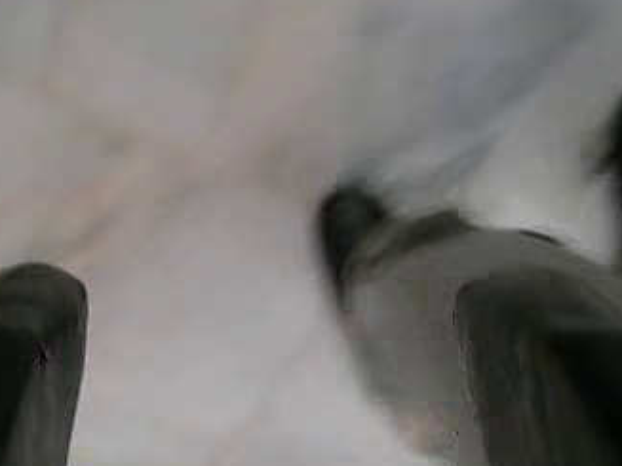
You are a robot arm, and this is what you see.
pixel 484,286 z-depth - 9.9 cm
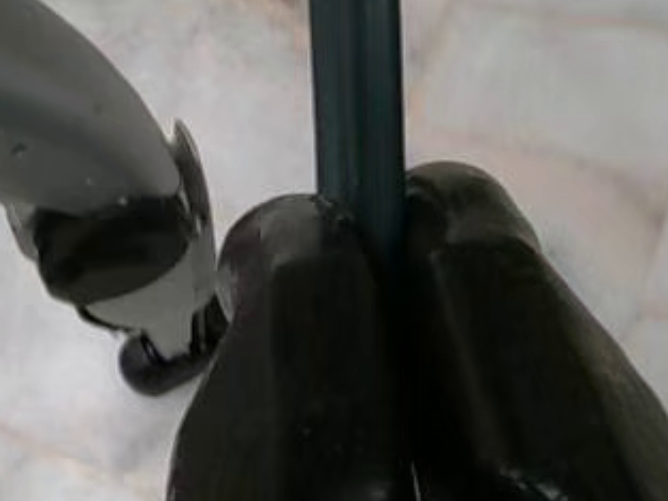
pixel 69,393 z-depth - 76.3 cm
